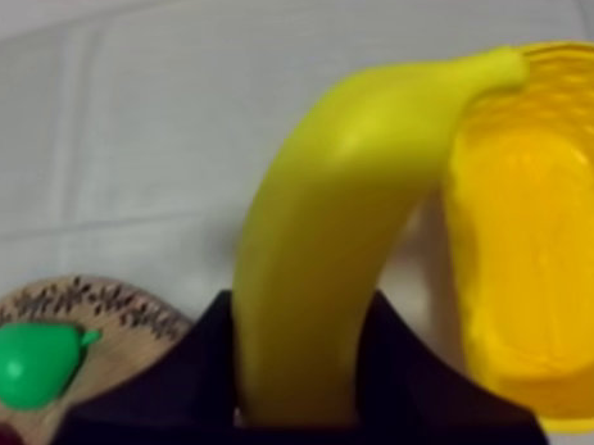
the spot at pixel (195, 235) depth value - 35.7 cm
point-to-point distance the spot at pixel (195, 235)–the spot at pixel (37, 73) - 22.9 cm
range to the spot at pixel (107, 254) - 35.9 cm
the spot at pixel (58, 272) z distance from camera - 35.9 cm
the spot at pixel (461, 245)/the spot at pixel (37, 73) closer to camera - the spot at pixel (461, 245)
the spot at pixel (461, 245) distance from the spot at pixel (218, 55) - 25.7 cm
